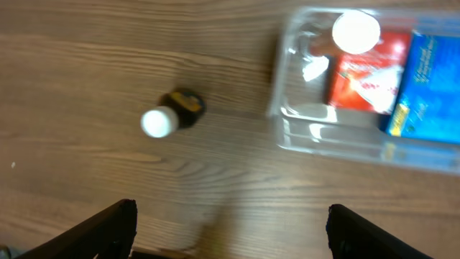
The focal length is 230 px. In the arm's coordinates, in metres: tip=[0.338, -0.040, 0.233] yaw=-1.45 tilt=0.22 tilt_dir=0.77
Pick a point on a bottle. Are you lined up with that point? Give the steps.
Bottle: pixel (180, 111)
Going straight down, the gripper lands at: (253, 106)
Offset right in the picture ~ -0.079 m
Offset up in the picture ~ 0.007 m, ignoring height (the point only appears below the landing spot because of the viewpoint)
Picture right, in the arm's axes = (cos(yaw), sin(yaw)) = (cos(-1.45), sin(-1.45)) = (0.121, -0.993)
Picture up, in the arm's axes = (-sin(yaw), cos(yaw)) = (0.993, 0.121)
Move = offset right * picture right + offset up * picture up = -0.079 * (0.121, -0.993) + 0.007 * (0.993, 0.121) = (-0.003, 0.079) m
Target = tip + move = (0.338, -0.040) + (-0.003, 0.079) = (0.335, 0.039) m
Length of the move = sqrt((-0.003)**2 + 0.079**2) = 0.079 m
Lined up (within 0.02 m)? 0.079 >= 0.02, so no
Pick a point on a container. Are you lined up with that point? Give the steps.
Container: pixel (317, 129)
Going straight down, the gripper lands at: (253, 106)
Offset right in the picture ~ 0.088 m
Offset up in the picture ~ -0.028 m
Picture right, in the arm's axes = (cos(yaw), sin(yaw)) = (cos(-1.45), sin(-1.45)) = (0.121, -0.993)
Picture up, in the arm's axes = (-sin(yaw), cos(yaw)) = (0.993, 0.121)
Move = offset right * picture right + offset up * picture up = 0.088 * (0.121, -0.993) + (-0.028) * (0.993, 0.121) = (-0.017, -0.091) m
Target = tip + move = (0.338, -0.040) + (-0.017, -0.091) = (0.321, -0.131) m
Length of the move = sqrt((-0.017)**2 + (-0.091)**2) = 0.093 m
Lined up (within 0.02 m)? 0.093 >= 0.02, so no
